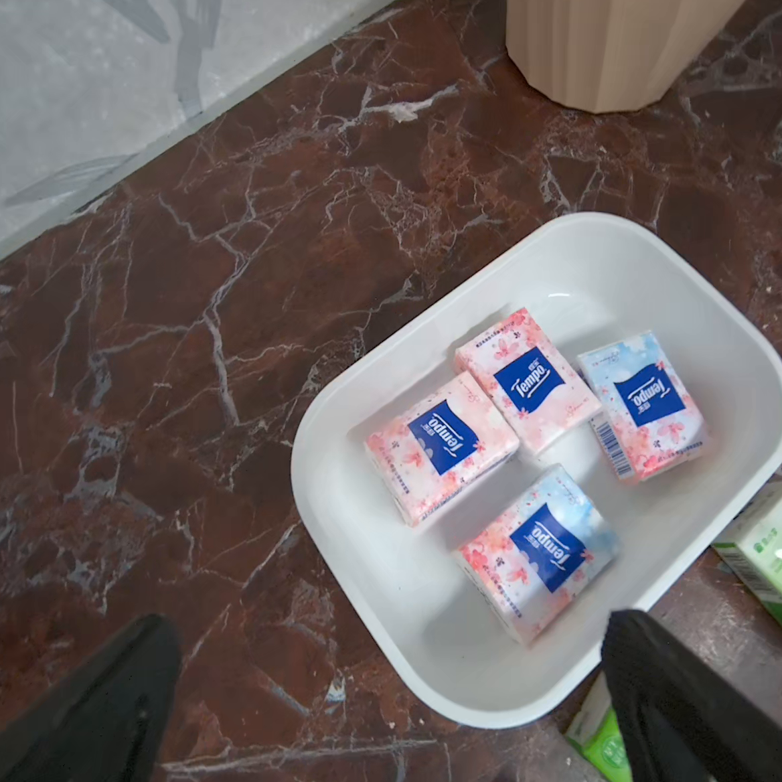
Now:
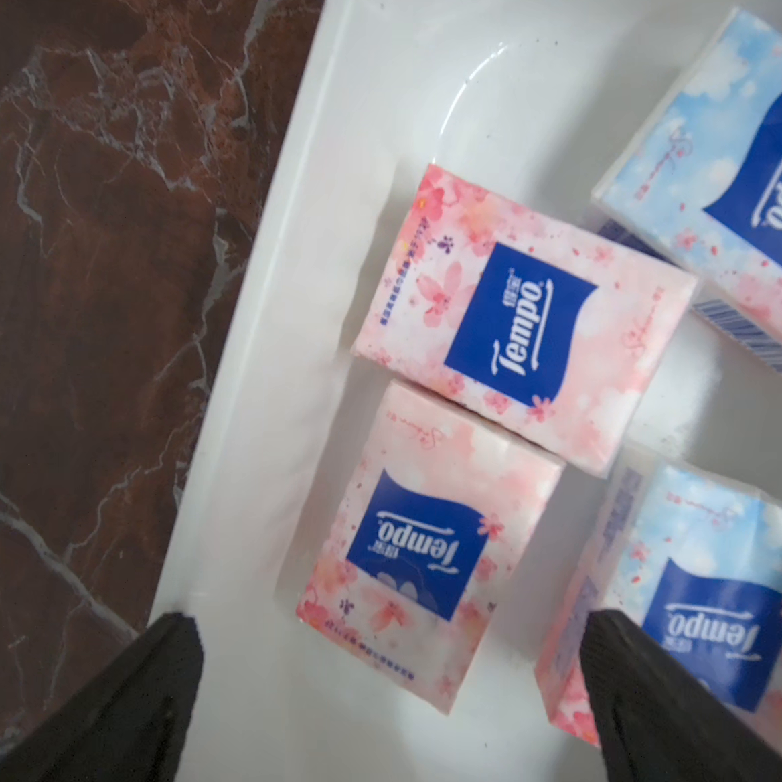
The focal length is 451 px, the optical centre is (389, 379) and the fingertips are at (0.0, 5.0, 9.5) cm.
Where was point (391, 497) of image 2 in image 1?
[443, 411]
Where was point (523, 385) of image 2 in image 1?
[520, 401]
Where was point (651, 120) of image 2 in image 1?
[608, 345]
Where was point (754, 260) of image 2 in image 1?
[623, 410]
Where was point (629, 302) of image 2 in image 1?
[574, 396]
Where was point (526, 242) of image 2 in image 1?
[546, 353]
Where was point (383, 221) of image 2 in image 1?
[490, 318]
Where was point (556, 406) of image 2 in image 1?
[529, 416]
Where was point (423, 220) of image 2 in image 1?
[512, 322]
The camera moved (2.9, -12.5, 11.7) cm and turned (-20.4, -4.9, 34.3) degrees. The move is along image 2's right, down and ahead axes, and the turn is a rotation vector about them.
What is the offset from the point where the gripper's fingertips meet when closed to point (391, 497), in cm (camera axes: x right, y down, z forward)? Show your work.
Match in image 1: (443, 411)
Lens distortion: small
Without the rotation = (443, 411) rotated by (20.4, 4.9, -34.3) degrees = (445, 205)
Disparity in y = 205 − 497 = -292 px
Pixels from centre = 205 − 379 = -174 px
Depth = (focal length × move down − pixels from centre × move ahead) ÷ disparity = (451 × (-12.5) − (-174) × 11.7) ÷ (-292) = (-5637.5 − (-2035.8)) ÷ (-292) = -3601.7 ÷ (-292) = 12.3 cm
Right of the camera ≈ 0.1 cm
Down from the camera ≈ 3.0 cm
From the fingertips = (right, down, depth) − fingertips = (0.1, 3.0, 12.3) − (0.0, 5.0, 9.5) = (0.1, -2.0, 2.8) cm
Between the fingers? no
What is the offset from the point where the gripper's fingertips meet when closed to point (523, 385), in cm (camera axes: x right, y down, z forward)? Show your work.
Match in image 1: (520, 401)
Lens distortion: small
Without the rotation = (520, 401) rotated by (20.4, 4.9, -34.3) degrees = (511, 143)
Disparity in y = 143 − 385 = -242 px
Pixels from centre = 143 − 379 = -236 px
Depth = (focal length × move down − pixels from centre × move ahead) ÷ disparity = (451 × (-12.5) − (-236) × 11.7) ÷ (-242) = (-5637.5 − (-2761.2)) ÷ (-242) = -2876.3 ÷ (-242) = 11.9 cm
Right of the camera = (x − centre x) × depth ÷ focal length = (523 − 389) × 11.9 ÷ 451 = 3.5 cm
Down from the camera = (y − centre y) × depth ÷ focal length = (385 − 379) × 11.9 ÷ 451 = 0.2 cm
From the fingertips = (right, down, depth) − fingertips = (3.5, 0.2, 11.9) − (0.0, 5.0, 9.5) = (3.5, -4.8, 2.4) cm
Between the fingers? no
